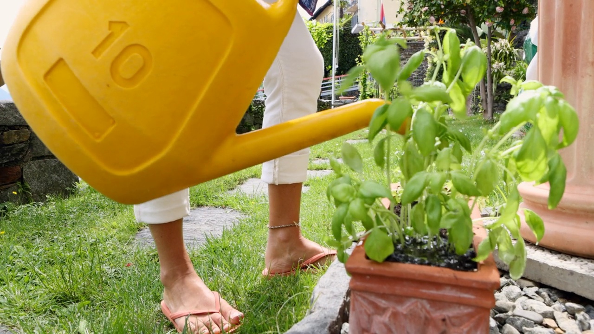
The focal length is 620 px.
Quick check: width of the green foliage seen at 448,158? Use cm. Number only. 35.2
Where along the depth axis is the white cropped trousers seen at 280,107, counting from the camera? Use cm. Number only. 134.4
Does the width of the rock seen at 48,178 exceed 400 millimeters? No
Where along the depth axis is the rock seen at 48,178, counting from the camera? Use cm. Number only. 255.2
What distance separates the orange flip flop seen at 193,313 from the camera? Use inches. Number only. 47.1
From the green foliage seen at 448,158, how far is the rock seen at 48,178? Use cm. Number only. 211.5
